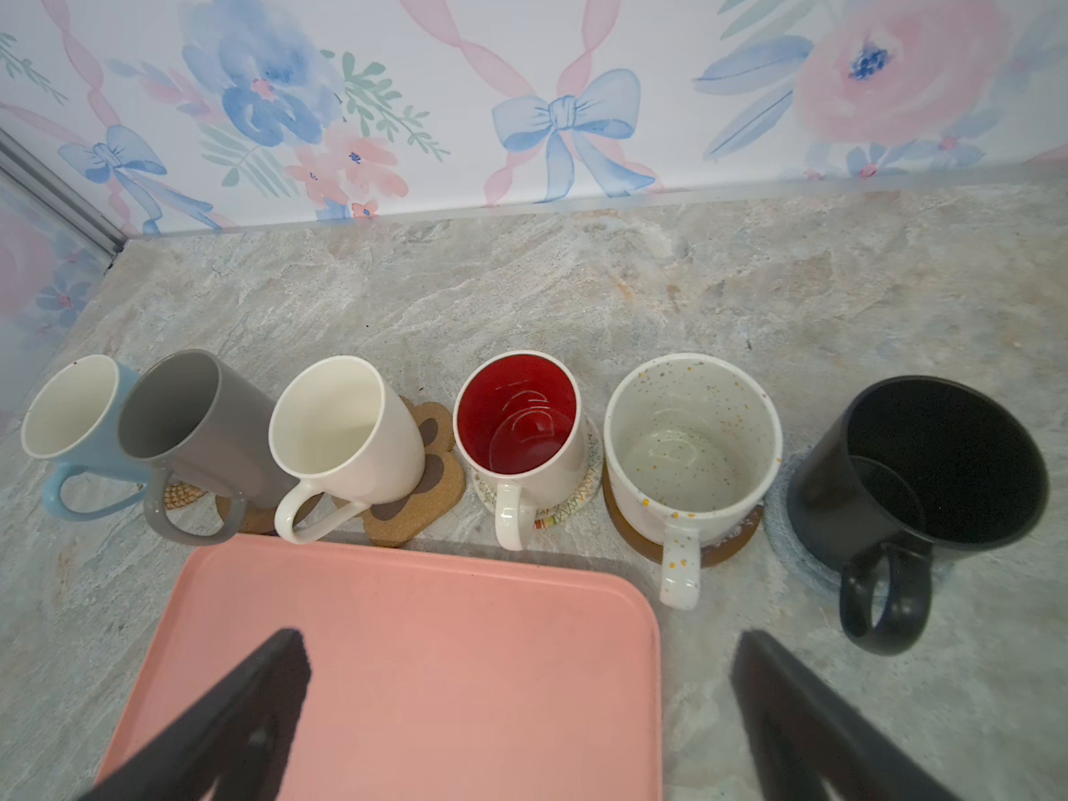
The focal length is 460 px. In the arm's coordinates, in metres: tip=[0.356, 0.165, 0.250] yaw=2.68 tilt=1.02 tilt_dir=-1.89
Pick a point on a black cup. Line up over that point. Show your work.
Black cup: at (917, 484)
Spot straight below the gripper: (592, 676)
Offset right in the image: about 0.206 m
Offset up in the image: about 0.093 m
Image right, in the arm's axes = (cos(yaw), sin(yaw)) = (cos(2.68), sin(2.68)) = (-0.895, 0.445)
Image up, in the arm's axes = (-sin(yaw), cos(yaw)) = (-0.445, -0.895)
Move = offset right * image right + offset up * image up = 0.206 * (-0.895, 0.445) + 0.093 * (-0.445, -0.895) = (-0.226, 0.008) m
New position = tip + move = (0.356, 0.165) + (-0.226, 0.008) = (0.130, 0.173) m
Length of the move = sqrt((-0.226)^2 + 0.008^2) = 0.226 m
Lined up to begin with (within 0.02 m)? 0.226 >= 0.02, so no
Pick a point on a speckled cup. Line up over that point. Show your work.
Speckled cup: at (692, 421)
Spot straight below the gripper: (592, 676)
Offset right in the image: about 0.083 m
Offset up in the image: about 0.143 m
Image right, in the arm's axes = (cos(yaw), sin(yaw)) = (cos(2.68), sin(2.68)) = (-0.895, 0.445)
Image up, in the arm's axes = (-sin(yaw), cos(yaw)) = (-0.445, -0.895)
Move = offset right * image right + offset up * image up = 0.083 * (-0.895, 0.445) + 0.143 * (-0.445, -0.895) = (-0.138, -0.091) m
New position = tip + move = (0.356, 0.165) + (-0.138, -0.091) = (0.218, 0.074) m
Length of the move = sqrt((-0.138)^2 + (-0.091)^2) = 0.165 m
Lined up to begin with (within 0.02 m)? 0.165 >= 0.02, so no
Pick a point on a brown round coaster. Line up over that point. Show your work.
Brown round coaster: at (728, 551)
Spot straight below the gripper: (592, 676)
Offset right in the image: about 0.094 m
Offset up in the image: about 0.066 m
Image right, in the arm's axes = (cos(yaw), sin(yaw)) = (cos(2.68), sin(2.68)) = (-0.895, 0.445)
Image up, in the arm's axes = (-sin(yaw), cos(yaw)) = (-0.445, -0.895)
Move = offset right * image right + offset up * image up = 0.094 * (-0.895, 0.445) + 0.066 * (-0.445, -0.895) = (-0.113, -0.017) m
New position = tip + move = (0.356, 0.165) + (-0.113, -0.017) = (0.243, 0.148) m
Length of the move = sqrt((-0.113)^2 + (-0.017)^2) = 0.114 m
Lined up to begin with (within 0.02 m)? 0.114 >= 0.02, so no
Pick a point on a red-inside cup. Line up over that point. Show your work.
Red-inside cup: at (516, 413)
Spot straight below the gripper: (592, 676)
Offset right in the image: about -0.043 m
Offset up in the image: about 0.166 m
Image right, in the arm's axes = (cos(yaw), sin(yaw)) = (cos(2.68), sin(2.68)) = (-0.895, 0.445)
Image up, in the arm's axes = (-sin(yaw), cos(yaw)) = (-0.445, -0.895)
Move = offset right * image right + offset up * image up = -0.043 * (-0.895, 0.445) + 0.166 * (-0.445, -0.895) = (-0.035, -0.168) m
New position = tip + move = (0.356, 0.165) + (-0.035, -0.168) = (0.321, -0.003) m
Length of the move = sqrt((-0.035)^2 + (-0.168)^2) = 0.172 m
Lined up to begin with (within 0.02 m)? 0.172 >= 0.02, so no
